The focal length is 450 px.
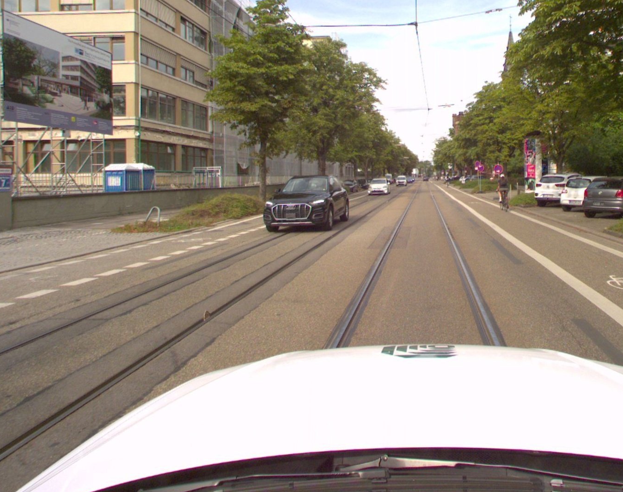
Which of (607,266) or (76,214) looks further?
(76,214)

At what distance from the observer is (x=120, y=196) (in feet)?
68.9

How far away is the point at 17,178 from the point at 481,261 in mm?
15711

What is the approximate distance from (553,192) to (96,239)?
17724 mm

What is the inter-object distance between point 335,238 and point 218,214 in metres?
9.65

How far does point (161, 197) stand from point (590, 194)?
63.5 feet

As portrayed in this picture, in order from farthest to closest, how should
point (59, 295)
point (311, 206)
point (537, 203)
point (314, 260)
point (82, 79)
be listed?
point (537, 203) → point (82, 79) → point (311, 206) → point (314, 260) → point (59, 295)

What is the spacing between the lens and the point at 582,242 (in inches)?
368

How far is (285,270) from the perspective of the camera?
7884 millimetres

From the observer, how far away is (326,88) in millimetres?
34100

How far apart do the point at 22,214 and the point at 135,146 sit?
2178 cm

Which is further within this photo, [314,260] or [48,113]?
[48,113]

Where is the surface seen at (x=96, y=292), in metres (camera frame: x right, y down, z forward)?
(-2.87, 0.56, 7.31)

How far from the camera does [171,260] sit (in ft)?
31.8

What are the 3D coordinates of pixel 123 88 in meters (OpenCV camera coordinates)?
(-14.21, -12.34, 37.74)

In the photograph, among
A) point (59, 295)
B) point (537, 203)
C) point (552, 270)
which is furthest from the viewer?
point (537, 203)

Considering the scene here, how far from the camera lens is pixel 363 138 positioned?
47.6m

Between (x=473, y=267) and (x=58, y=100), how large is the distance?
1715 centimetres

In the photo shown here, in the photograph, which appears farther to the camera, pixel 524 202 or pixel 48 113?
pixel 524 202

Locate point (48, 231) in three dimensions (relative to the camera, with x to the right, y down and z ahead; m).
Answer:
(-7.81, -0.62, 16.18)

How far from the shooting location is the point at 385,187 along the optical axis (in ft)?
129

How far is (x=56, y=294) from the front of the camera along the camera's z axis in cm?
728

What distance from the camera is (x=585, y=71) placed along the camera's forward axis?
14.4m
